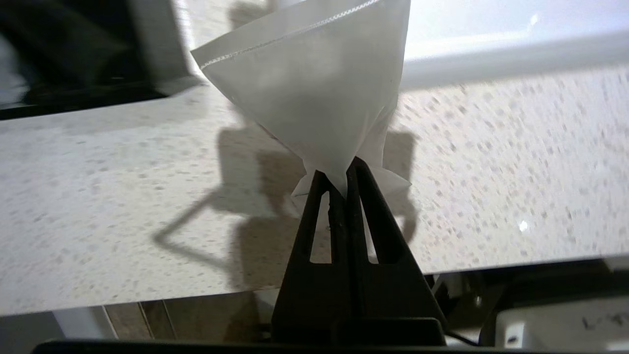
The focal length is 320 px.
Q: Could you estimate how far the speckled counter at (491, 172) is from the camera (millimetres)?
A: From the viewpoint of this photo, the speckled counter at (491, 172) is 194 mm away.
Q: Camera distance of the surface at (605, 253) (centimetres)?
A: The surface at (605, 253) is at a depth of 21.4 cm.
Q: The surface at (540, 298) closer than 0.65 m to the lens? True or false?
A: true
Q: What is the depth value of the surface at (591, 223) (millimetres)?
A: The surface at (591, 223) lies at roughly 207 mm from the camera.
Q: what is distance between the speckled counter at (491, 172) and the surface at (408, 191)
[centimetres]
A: The direct distance between the speckled counter at (491, 172) and the surface at (408, 191) works out to 5.1 cm.
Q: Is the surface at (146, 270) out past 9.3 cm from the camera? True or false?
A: true
